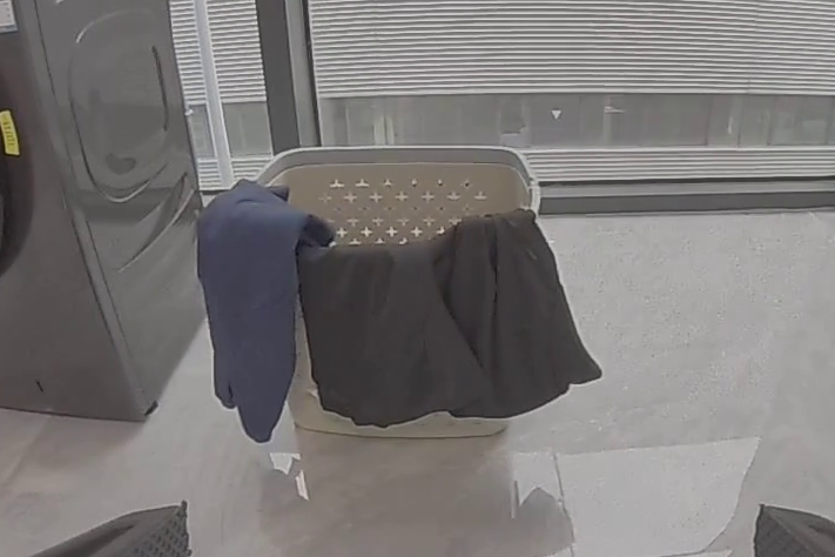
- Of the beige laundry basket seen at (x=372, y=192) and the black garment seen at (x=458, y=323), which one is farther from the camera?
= beige laundry basket
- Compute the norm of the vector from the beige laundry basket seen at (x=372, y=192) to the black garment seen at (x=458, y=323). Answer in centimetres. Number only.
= 31.6
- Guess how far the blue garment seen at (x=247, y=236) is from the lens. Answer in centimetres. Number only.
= 66.2
